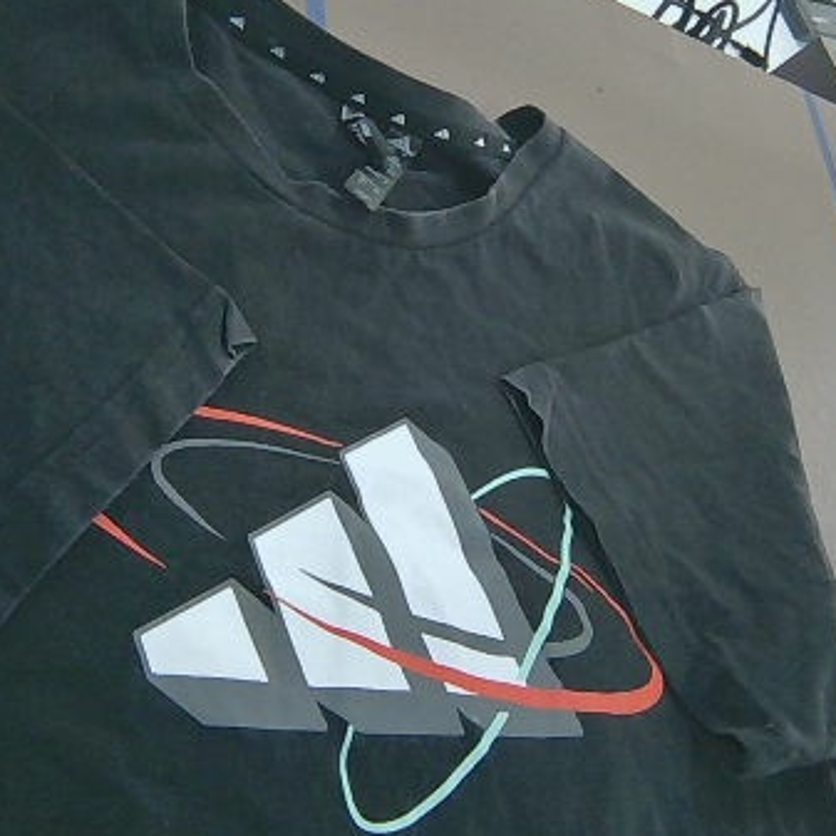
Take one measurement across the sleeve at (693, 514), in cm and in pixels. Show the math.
Physical size ~ 19.5 cm
Endpoints: (630, 335), (783, 768)
Apparent size = sqrt((783 - 630)**2 + (768 - 335)**2) = 459 px
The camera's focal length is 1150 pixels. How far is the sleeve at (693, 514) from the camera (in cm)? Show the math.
Distance from the camera = focal length * physical size / apparent size = 1150 * 19.5 / 459 = 48.9 cm
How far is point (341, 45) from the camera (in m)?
0.493
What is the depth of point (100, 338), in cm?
37.3
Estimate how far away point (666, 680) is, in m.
0.457
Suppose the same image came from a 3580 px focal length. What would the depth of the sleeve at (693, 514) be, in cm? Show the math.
Distance from the camera = focal length * physical size / apparent size = 3580 * 19.5 / 459 = 152.1 cm
